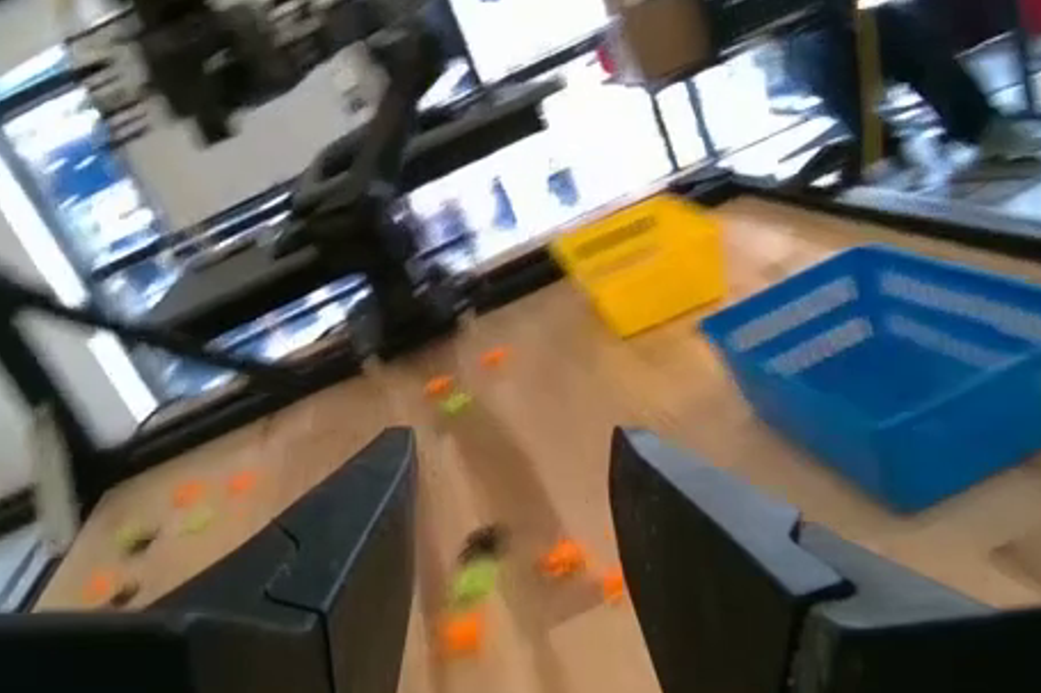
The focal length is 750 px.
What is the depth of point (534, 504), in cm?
43.4
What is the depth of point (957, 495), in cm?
31.2
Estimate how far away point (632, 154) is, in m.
3.10
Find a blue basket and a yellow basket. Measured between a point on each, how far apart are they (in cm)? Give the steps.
Blue basket: pixel (909, 360), depth ≈ 40.1 cm
Yellow basket: pixel (646, 282), depth ≈ 56.0 cm
Offset across the image ≈ 11.5 cm
Depth offset = 56.0 - 40.1 = 15.9 cm
Straight-line distance = sqrt(offset across the image^2 + depth offset^2) = sqrt(11.5^2 + 15.9^2) = 19.6 cm
